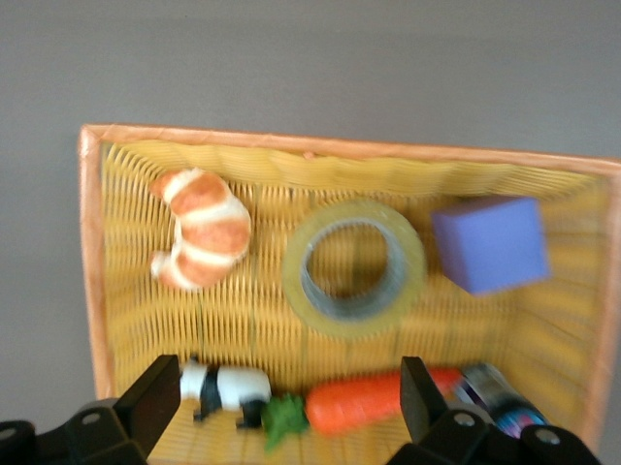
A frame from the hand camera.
Hauling the croissant over to the tape, which side of the croissant is the leading side, right or left? Return JSON.
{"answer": "right"}

Suppose the image were accidentally flipped horizontally. Would the croissant then show up to the right or left of the tape? Return JSON.
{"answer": "right"}

Were the photo printed and hung upside down on a wall, which of the tape or the croissant would be seen nearer the ceiling? Return JSON.
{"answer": "the tape"}

Suppose a haze effect is added that grows stronger toward the bottom of the picture; which of the croissant or the tape looks hazier? Return JSON.
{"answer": "the tape"}

